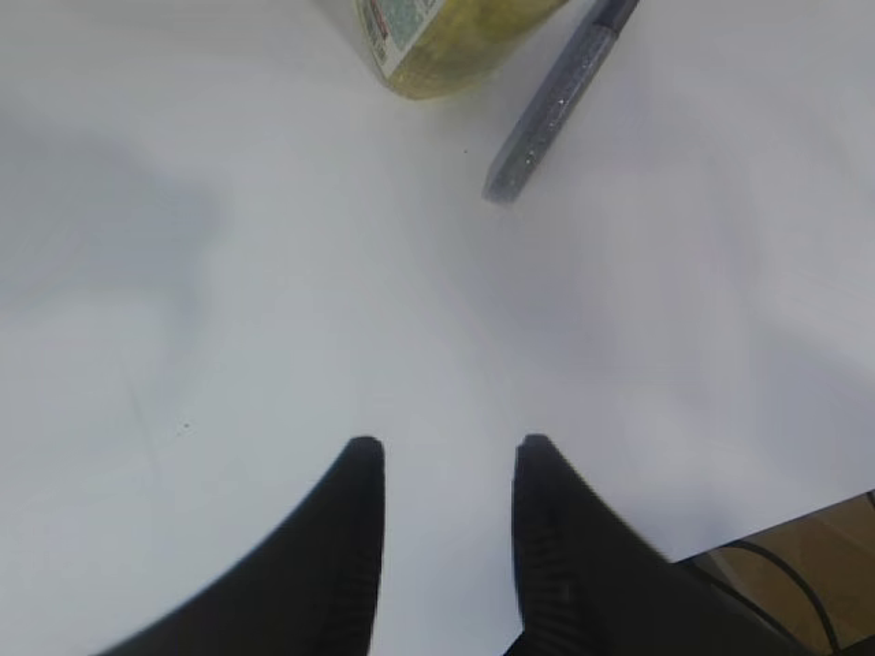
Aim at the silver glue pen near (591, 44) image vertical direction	up
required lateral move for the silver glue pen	right
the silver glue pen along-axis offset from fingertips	245 millimetres
